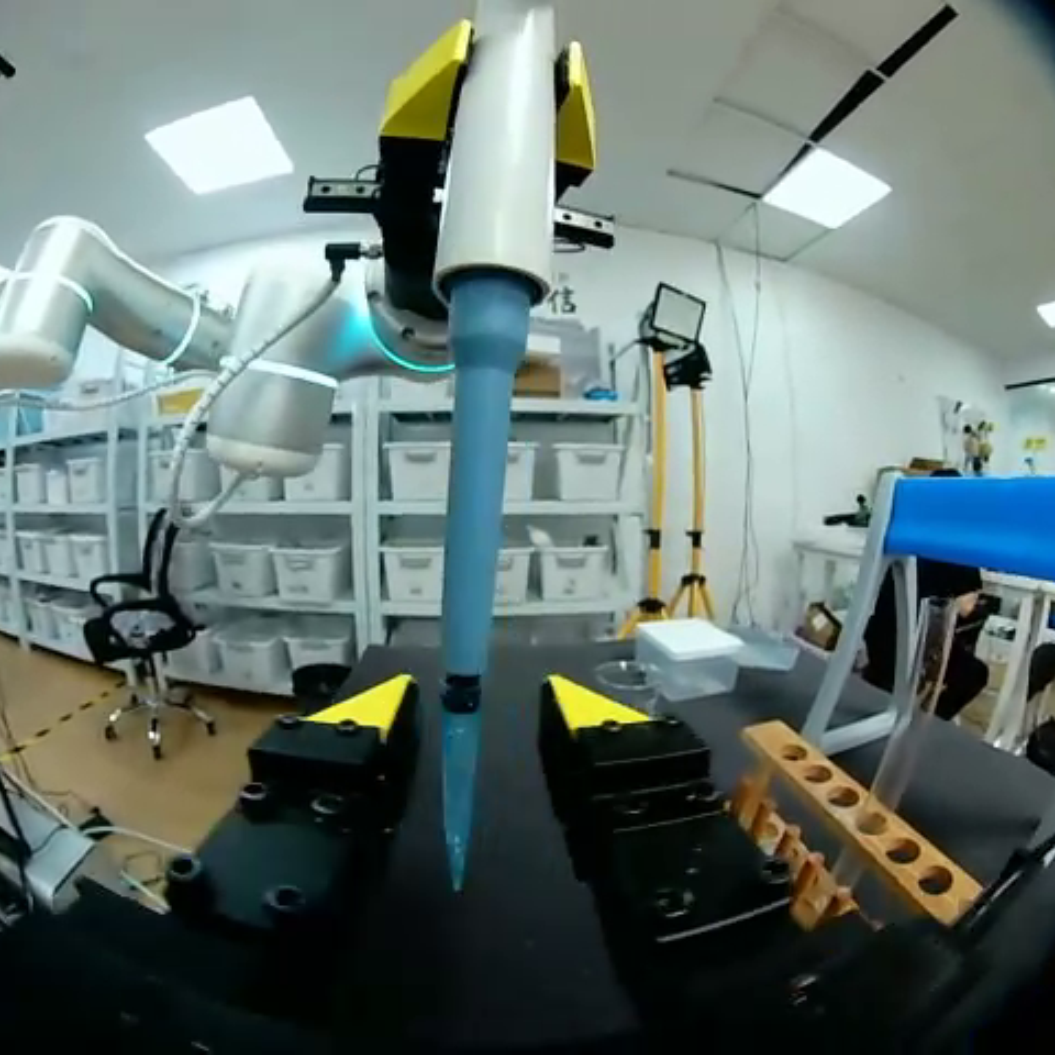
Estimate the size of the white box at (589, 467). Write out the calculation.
Real size ~ 22.6 cm
Endpoints: (589, 445), (589, 500)
Size in pixels = 500 - 445 = 55 px
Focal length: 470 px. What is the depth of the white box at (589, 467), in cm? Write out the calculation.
Depth = focal length * real size / size in pixels = 470 * 22.6 / 55 = 193.1 cm
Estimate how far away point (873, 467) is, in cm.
242.1
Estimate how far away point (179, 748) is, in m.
1.382
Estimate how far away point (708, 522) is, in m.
2.378
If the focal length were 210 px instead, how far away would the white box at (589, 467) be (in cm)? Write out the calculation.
Depth = focal length * real size / size in pixels = 210 * 22.6 / 55 = 86.3 cm
